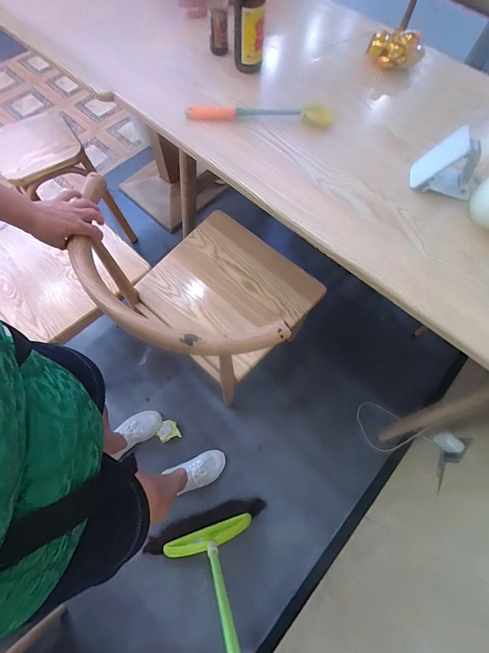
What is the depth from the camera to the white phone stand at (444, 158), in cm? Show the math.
Edge pixels: (464, 125), (464, 200)
Actual size parallel to the image plane ≈ 14.2 cm
Size in the image = 200 − 125 = 75 px
Focal length ≈ 300 px
Depth = focal length × actual size / size in the image = 300 × 14.2 / 75 = 56.8 cm
